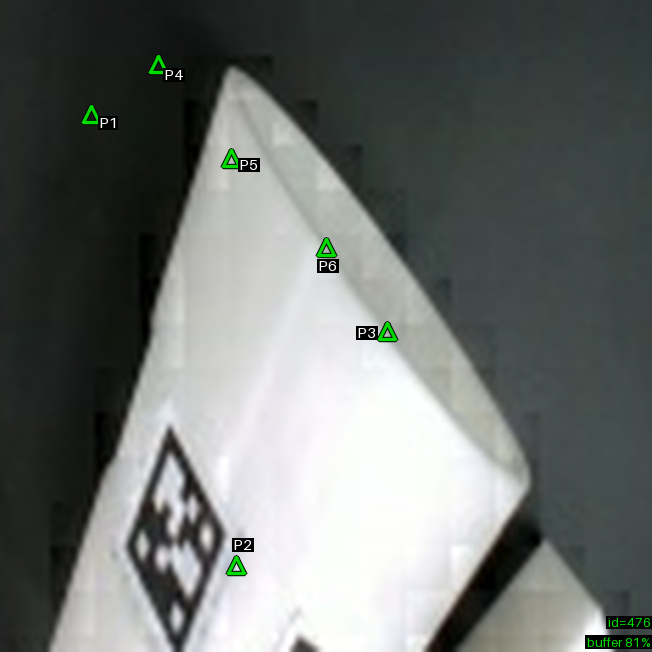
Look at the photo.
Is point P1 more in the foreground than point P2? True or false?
False.
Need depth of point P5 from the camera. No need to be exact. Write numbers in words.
Eighteen centimetres.
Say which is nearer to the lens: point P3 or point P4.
Point P3.
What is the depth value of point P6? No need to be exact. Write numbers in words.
Seventeen centimetres.
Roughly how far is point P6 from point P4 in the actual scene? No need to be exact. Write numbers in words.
Eight centimetres.
